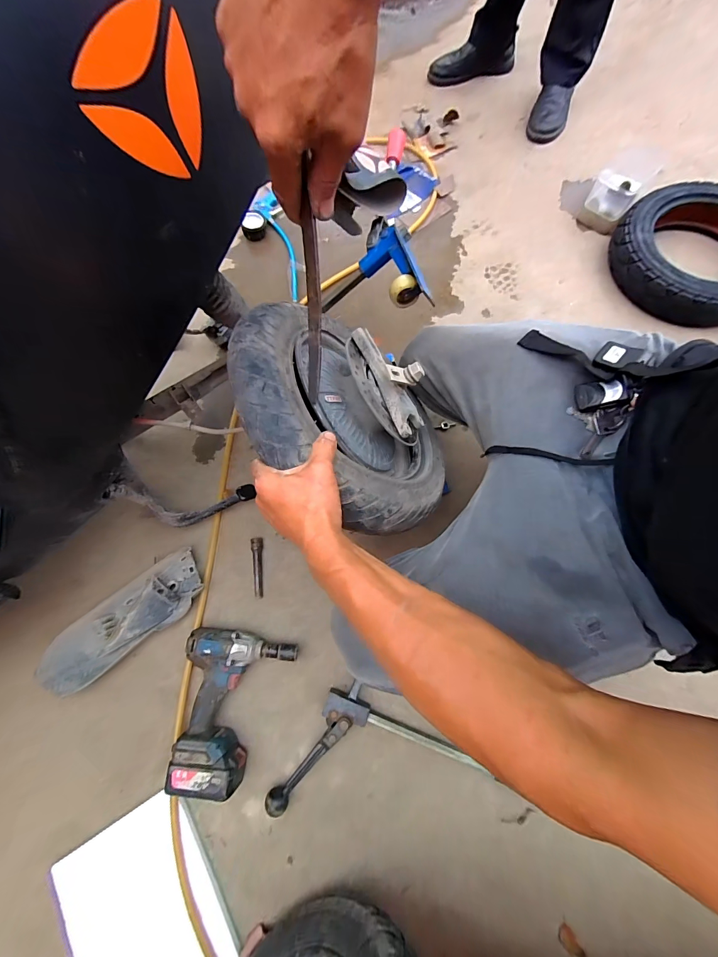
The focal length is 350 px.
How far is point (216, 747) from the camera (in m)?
0.59
